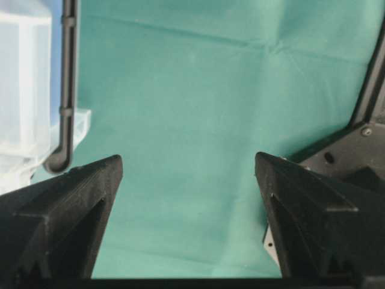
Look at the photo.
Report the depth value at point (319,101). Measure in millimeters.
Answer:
365
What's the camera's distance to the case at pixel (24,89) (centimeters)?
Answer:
19.8
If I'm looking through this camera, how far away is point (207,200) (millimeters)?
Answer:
409
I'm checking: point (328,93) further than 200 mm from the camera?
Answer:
yes
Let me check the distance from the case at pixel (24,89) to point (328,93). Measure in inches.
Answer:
10.6
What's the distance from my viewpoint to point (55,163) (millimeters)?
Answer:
277
